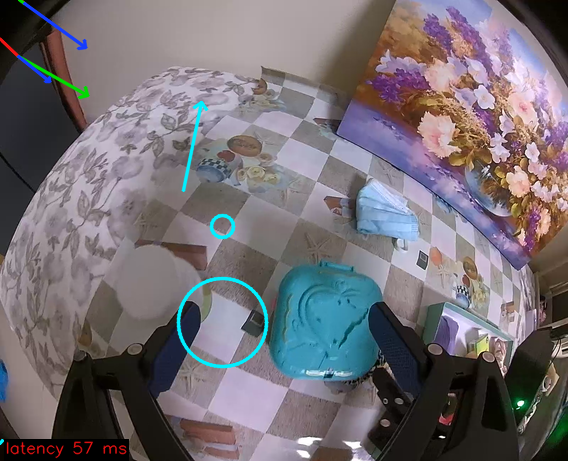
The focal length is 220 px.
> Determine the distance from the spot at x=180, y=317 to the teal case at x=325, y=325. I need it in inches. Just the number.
3.6
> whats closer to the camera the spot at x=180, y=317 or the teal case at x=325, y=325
spot at x=180, y=317
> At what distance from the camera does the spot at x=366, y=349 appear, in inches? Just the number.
5.3
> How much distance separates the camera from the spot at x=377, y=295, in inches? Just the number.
6.0
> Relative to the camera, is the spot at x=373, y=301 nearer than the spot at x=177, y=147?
yes
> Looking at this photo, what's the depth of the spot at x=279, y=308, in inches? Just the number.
5.6
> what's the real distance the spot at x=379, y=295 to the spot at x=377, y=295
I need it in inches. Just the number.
0.1
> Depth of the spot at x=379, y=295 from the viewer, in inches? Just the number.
6.0
